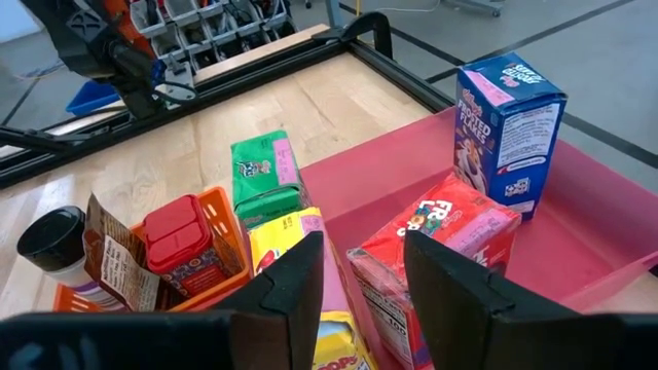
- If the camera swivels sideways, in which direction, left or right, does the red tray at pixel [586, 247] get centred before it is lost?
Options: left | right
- right
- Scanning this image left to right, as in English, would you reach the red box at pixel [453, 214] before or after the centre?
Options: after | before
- after
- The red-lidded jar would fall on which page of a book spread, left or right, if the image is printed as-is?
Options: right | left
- left
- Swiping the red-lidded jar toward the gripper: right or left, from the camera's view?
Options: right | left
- right
